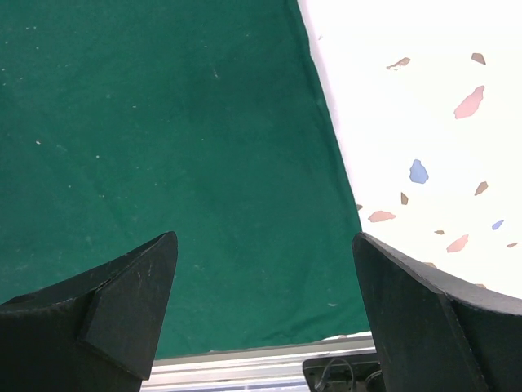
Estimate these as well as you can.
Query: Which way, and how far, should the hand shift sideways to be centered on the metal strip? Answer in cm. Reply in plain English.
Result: For the metal strip: 0.6 centimeters to the right.
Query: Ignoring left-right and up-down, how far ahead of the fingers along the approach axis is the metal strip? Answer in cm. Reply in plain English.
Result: The metal strip is 1.0 centimeters ahead.
